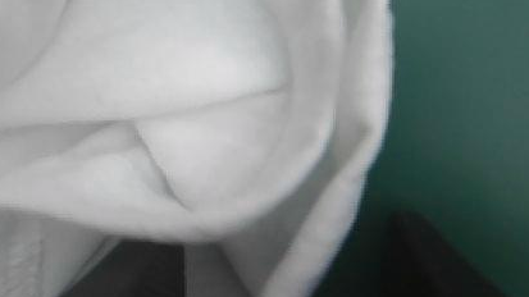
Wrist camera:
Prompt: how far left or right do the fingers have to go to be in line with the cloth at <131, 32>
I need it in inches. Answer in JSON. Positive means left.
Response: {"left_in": 1.0}

